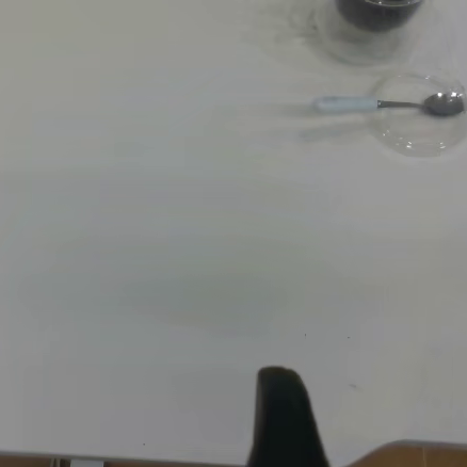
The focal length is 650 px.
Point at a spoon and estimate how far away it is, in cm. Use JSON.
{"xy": [441, 106], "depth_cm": 56.7}
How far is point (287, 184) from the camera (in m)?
0.54
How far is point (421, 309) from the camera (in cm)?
49.0
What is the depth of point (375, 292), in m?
0.50
